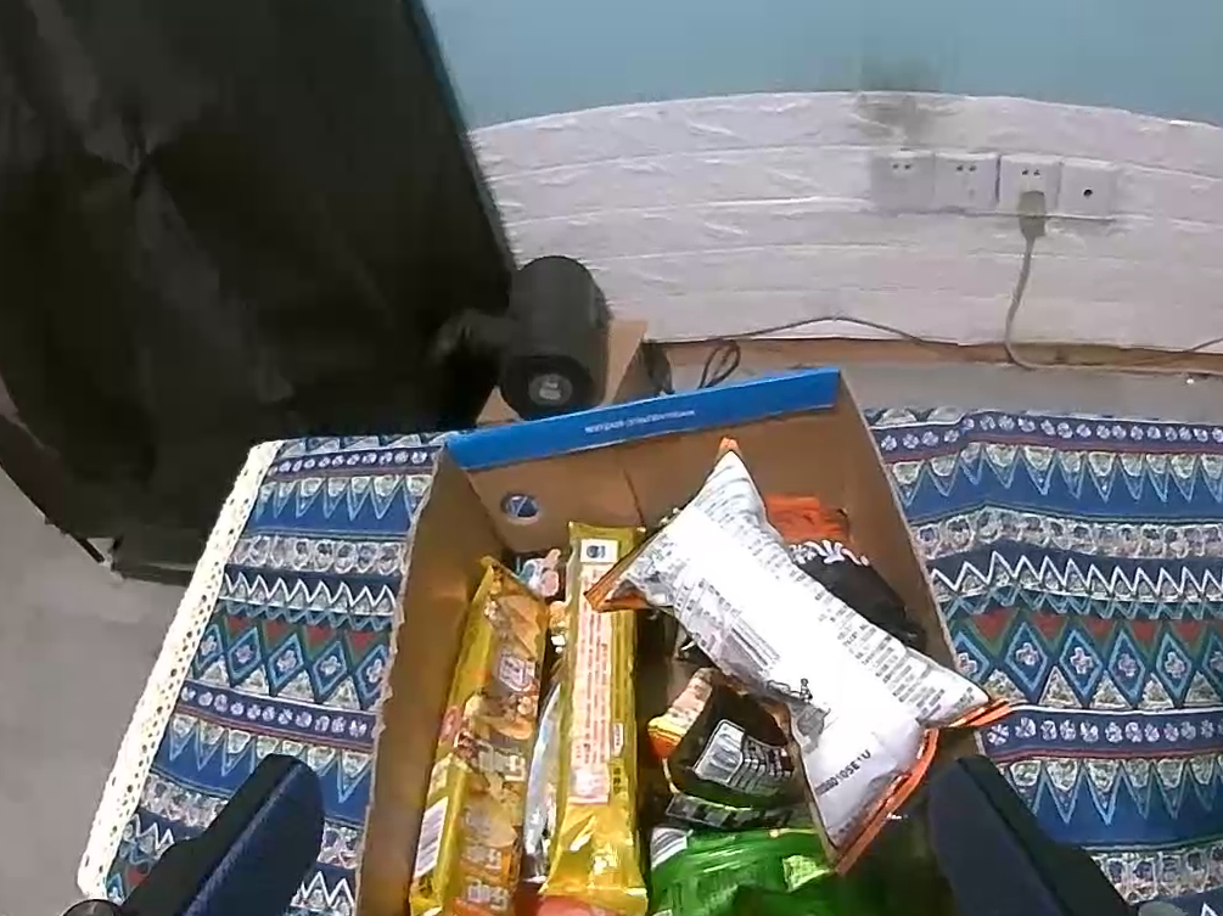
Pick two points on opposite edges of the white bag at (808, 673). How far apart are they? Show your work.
Actual size ≈ 12.1 cm
Edge pixels: (658, 532), (911, 770)
Size in the image = √((911 − 658)² + (770 − 532)²) = 347 px
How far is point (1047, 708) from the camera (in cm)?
32.9
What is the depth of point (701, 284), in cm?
100.7
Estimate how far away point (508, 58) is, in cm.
76.7
